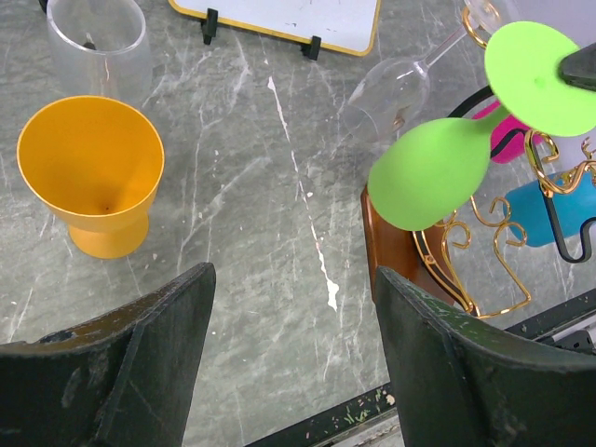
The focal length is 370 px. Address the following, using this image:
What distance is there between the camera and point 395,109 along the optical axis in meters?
0.367

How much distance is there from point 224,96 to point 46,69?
0.194 m

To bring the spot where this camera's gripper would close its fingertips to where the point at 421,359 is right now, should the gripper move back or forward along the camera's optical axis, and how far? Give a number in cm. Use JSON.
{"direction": "back", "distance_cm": 6.5}

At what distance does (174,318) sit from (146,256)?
0.305 meters

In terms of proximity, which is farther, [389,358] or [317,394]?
[317,394]

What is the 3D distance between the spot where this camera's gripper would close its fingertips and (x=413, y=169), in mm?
184

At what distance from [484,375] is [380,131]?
0.366m

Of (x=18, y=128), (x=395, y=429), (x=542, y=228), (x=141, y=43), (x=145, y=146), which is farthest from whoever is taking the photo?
(x=542, y=228)

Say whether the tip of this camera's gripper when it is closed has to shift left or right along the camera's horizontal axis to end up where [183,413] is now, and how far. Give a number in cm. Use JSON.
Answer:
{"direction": "left", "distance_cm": 3.7}

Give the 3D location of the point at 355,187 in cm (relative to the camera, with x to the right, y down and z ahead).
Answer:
(8.1, -5.3, 50.9)

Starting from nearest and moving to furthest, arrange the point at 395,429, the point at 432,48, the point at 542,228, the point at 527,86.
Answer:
the point at 395,429
the point at 527,86
the point at 542,228
the point at 432,48

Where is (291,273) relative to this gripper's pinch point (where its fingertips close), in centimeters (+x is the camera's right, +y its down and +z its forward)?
(-0.7, 3.8, 28.9)

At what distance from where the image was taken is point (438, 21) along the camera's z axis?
696 mm

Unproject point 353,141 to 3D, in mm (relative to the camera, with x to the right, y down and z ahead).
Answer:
(82, -123, 530)

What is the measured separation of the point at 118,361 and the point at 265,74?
49.2cm

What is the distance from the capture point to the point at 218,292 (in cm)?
39.8

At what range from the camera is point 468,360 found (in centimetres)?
6.8

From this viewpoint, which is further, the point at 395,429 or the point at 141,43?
the point at 141,43

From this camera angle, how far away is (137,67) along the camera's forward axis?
26.2 cm

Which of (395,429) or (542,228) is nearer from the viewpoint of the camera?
(395,429)

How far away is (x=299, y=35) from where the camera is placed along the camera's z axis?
0.507 meters

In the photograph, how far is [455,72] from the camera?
0.675 m

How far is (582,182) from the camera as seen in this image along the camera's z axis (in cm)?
39.1

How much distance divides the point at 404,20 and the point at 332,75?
230 millimetres

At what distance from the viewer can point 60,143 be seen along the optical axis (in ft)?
0.816

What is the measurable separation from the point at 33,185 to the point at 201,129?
247mm

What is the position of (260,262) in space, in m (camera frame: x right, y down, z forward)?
(-0.043, 0.042, 0.426)
